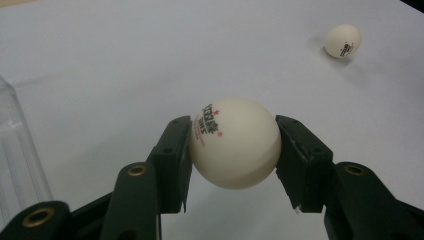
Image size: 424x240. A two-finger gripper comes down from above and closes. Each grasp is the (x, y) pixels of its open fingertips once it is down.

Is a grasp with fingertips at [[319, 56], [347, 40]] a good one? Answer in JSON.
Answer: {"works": true}

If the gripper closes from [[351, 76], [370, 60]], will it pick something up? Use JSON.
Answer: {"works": false, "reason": "misses"}

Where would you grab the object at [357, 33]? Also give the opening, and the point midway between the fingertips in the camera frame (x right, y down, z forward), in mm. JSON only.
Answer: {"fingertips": [[315, 32], [363, 65]], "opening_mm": 76, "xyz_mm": [164, -94, 281]}

